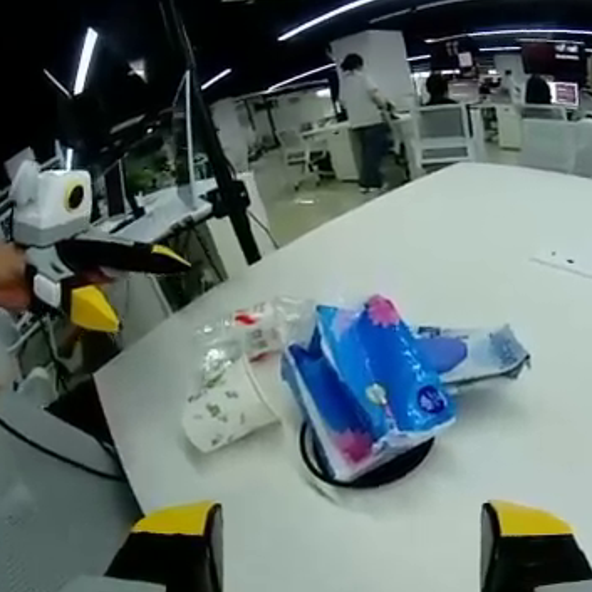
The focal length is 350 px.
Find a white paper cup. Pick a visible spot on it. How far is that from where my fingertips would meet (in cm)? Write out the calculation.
Where the fingertips would meet: at (374, 491), depth ≈ 12.8 cm
White paper cup: at (222, 413), depth ≈ 28.9 cm
Forward = object depth - fingertip depth = 28.9 - 12.8 = 16.1 cm
Right of the fingertips ≈ -11.7 cm
Down from the fingertips ≈ 0.2 cm
Distance = √(forward² + right² + down²) = √(16.1² + (-11.7)² + 0.2²) = 19.9 cm
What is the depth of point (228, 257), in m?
2.02
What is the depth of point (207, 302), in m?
0.58
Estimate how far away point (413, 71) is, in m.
3.67
